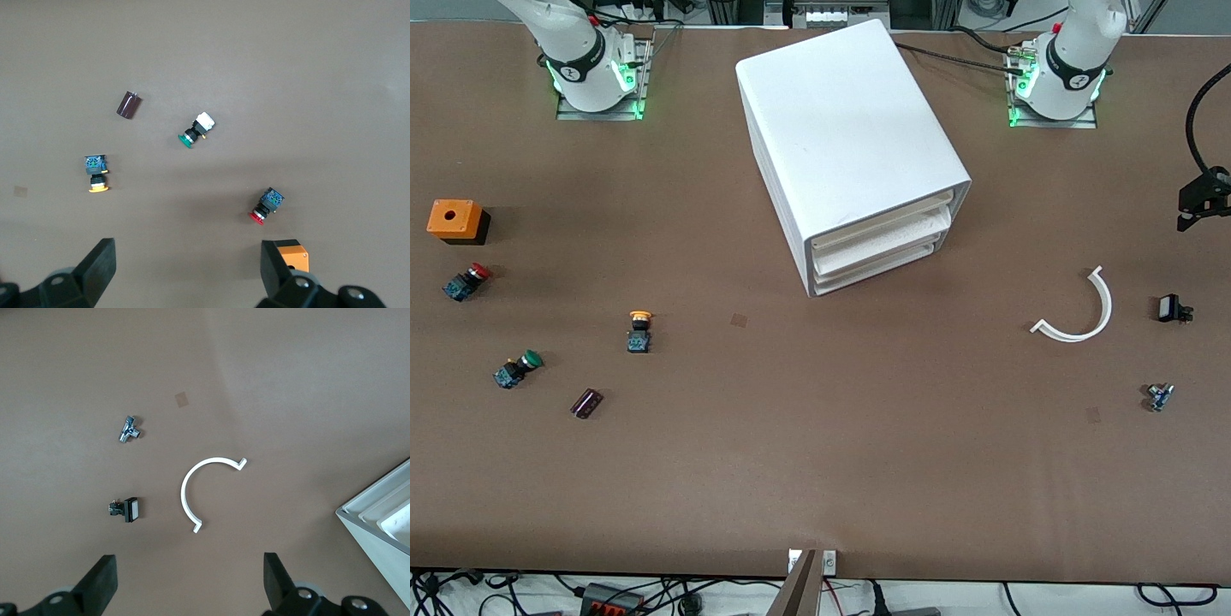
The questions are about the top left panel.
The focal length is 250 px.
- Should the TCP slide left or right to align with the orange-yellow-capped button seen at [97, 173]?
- That's left.
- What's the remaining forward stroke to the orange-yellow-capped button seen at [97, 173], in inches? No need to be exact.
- The orange-yellow-capped button seen at [97, 173] is 14 inches ahead.
